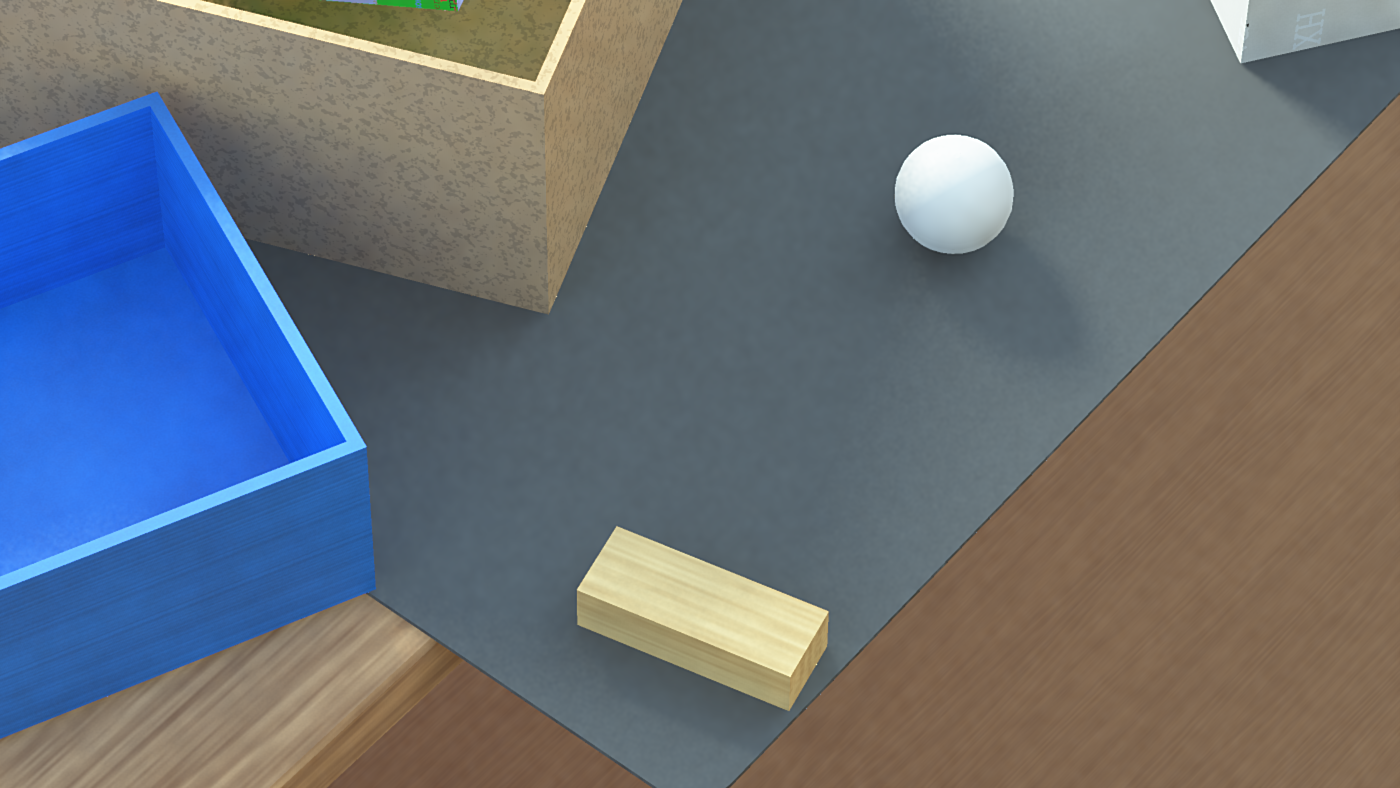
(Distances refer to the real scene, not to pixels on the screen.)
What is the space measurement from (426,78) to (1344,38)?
14.71 inches

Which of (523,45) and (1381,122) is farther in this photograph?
(1381,122)

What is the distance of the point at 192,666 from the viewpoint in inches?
73.50

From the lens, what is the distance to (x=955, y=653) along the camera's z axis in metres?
2.643

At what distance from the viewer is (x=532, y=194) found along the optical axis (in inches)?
75.19

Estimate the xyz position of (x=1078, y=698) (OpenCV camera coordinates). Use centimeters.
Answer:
(18.2, 14.6, 262.7)

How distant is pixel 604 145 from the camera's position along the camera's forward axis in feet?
6.503

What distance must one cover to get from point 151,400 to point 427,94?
6.00 inches

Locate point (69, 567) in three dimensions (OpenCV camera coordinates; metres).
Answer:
(-0.207, 0.057, 1.793)

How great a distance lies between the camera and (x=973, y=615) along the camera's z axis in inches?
104.60

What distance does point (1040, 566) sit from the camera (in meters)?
2.675

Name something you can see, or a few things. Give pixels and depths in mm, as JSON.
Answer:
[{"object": "ball", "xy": [954, 194], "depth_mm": 1947}]

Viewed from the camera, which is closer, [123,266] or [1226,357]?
[123,266]

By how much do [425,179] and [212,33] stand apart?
0.092 meters

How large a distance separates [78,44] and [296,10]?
14.1 cm

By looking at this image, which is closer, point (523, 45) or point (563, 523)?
point (563, 523)

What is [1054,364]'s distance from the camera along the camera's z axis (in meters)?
1.948

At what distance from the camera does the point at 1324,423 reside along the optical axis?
273.1 cm
